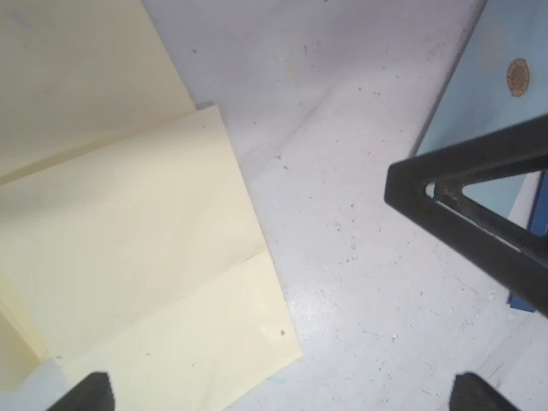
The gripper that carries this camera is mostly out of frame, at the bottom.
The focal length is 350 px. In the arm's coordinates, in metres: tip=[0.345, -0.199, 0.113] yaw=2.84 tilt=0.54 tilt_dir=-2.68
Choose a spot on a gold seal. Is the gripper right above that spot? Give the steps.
Gold seal: pixel (518, 74)
Spot straight below the gripper: (214, 281)
Gap right in the image: about 0.225 m
Gap up in the image: about 0.117 m
Image right, in the arm's axes = (cos(yaw), sin(yaw)) = (cos(2.84), sin(2.84)) = (-0.955, 0.297)
Image up, in the arm's axes = (-sin(yaw), cos(yaw)) = (-0.297, -0.955)
Move = gap right * image right + gap up * image up = 0.225 * (-0.955, 0.297) + 0.117 * (-0.297, -0.955) = (-0.250, -0.045) m
New position = tip + move = (0.345, -0.199) + (-0.250, -0.045) = (0.095, -0.244) m
Distance to move = sqrt((-0.250)^2 + (-0.045)^2) = 0.254 m
Lined up (within 0.02 m)? 0.254 >= 0.02, so no
